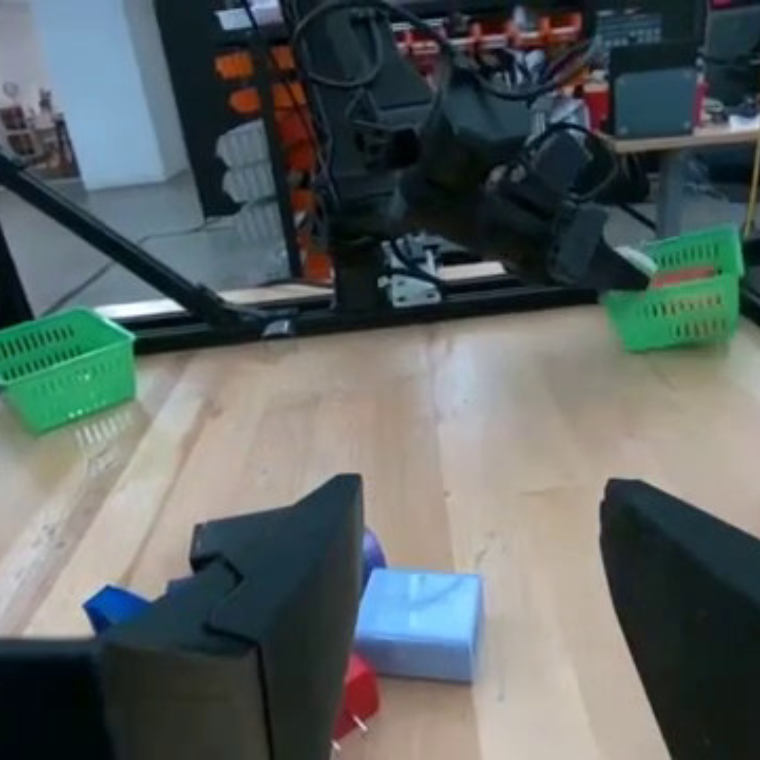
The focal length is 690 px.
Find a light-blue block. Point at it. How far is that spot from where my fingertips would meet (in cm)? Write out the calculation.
Where the fingertips would meet: at (480, 501), depth: about 10.9 cm
Light-blue block: at (421, 613), depth: about 30.9 cm
Forward = object depth - fingertip depth = 30.9 - 10.9 = 20.0 cm
Right of the fingertips: about -0.7 cm
Down from the fingertips: about 8.5 cm
Straight-line distance = sqrt(forward^2 + right^2 + down^2) = sqrt(20.0^2 + (-0.7)^2 + 8.5^2) = 21.7 cm
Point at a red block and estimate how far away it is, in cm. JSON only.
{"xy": [359, 706], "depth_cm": 28.6}
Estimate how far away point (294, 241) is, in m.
2.800
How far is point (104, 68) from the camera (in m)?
4.725
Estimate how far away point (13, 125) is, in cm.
487.1
